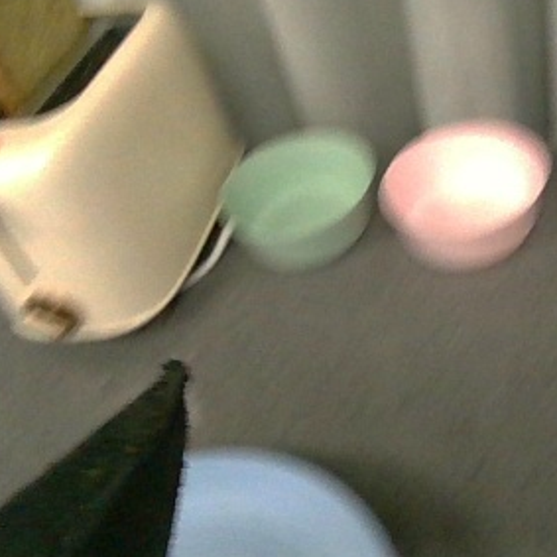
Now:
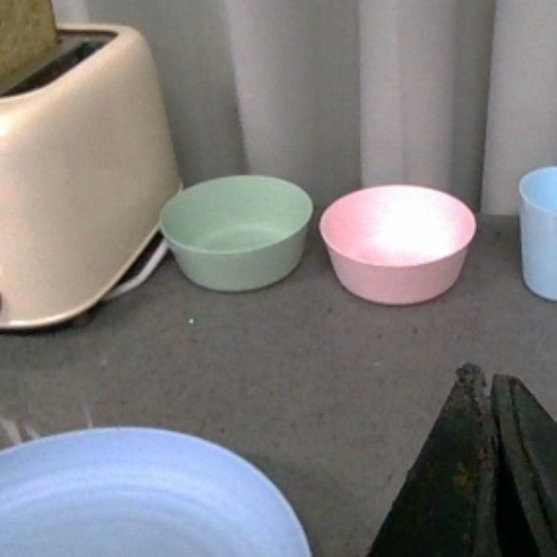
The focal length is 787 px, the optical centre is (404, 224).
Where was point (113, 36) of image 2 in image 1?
[139, 15]
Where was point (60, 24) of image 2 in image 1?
[83, 7]
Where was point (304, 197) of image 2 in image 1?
[364, 150]
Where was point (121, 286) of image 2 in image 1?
[194, 273]
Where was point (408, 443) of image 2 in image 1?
[495, 429]
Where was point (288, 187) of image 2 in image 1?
[346, 144]
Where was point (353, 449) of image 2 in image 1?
[439, 440]
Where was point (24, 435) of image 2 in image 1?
hidden
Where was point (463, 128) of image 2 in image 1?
[525, 51]
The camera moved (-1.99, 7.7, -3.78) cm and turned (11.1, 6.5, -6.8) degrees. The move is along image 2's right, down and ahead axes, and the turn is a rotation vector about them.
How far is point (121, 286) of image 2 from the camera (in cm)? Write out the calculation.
Match in image 1: (194, 273)
Lens distortion: small
Without the rotation = (194, 273) rotated by (-11.1, -6.5, 6.8) degrees = (73, 402)
Parallax in y = 402 - 286 = 116 px
Pixels from centre = 402 - 224 = 178 px
Depth = (focal length * move down - pixels from centre * move ahead) / parallax = (787 * 7.7 - 178 * (-3.78)) / 116 = (6059.9 - (-672.84)) / 116 = 6732.74 / 116 = 58.0 cm
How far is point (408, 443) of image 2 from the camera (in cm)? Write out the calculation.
Match in image 1: (495, 429)
Lens distortion: small
Without the rotation = (495, 429) rotated by (-11.1, -6.5, 6.8) degrees = (373, 606)
Parallax in y = 606 - 443 = 163 px
Pixels from centre = 606 - 224 = 382 px
Depth = (focal length * move down - pixels from centre * move ahead) / parallax = (787 * 7.7 - 382 * (-3.78)) / 163 = (6059.9 - (-1443.96)) / 163 = 7503.86 / 163 = 46.0 cm
